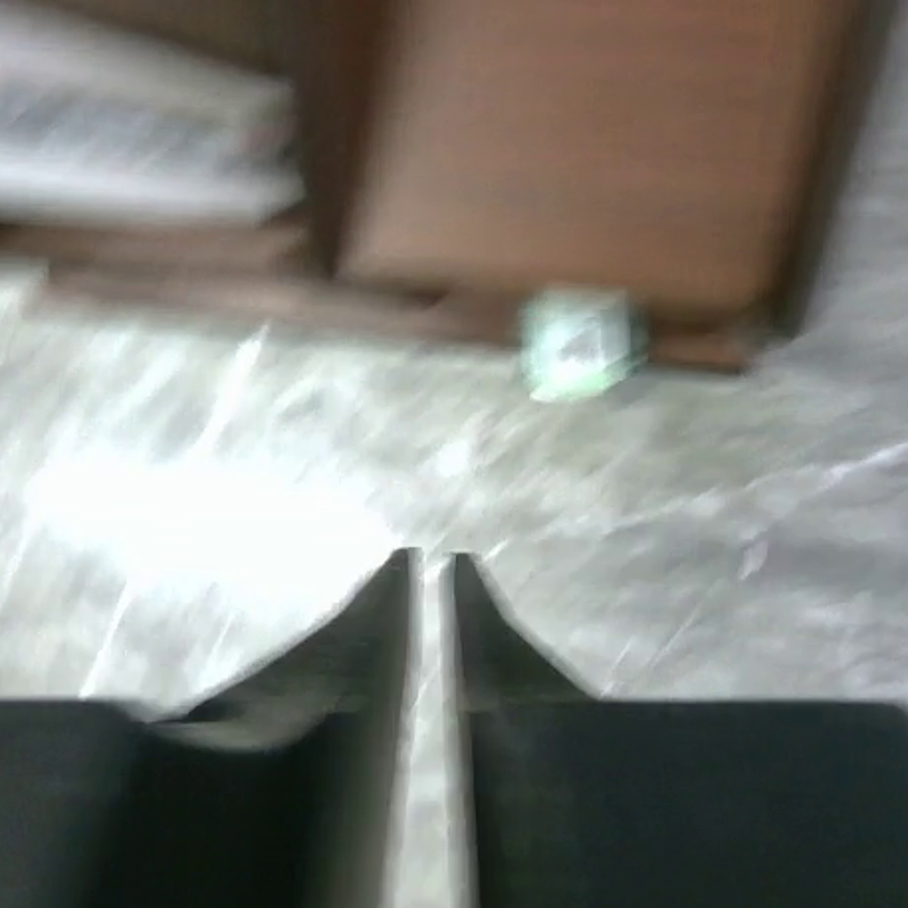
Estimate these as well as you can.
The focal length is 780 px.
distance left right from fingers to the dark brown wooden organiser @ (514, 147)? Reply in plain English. Close to 14 mm right.
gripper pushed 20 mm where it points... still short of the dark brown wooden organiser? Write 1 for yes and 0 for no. 1
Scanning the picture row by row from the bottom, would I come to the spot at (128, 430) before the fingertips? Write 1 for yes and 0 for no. 0.
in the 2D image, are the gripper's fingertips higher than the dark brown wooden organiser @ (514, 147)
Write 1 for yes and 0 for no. 0.
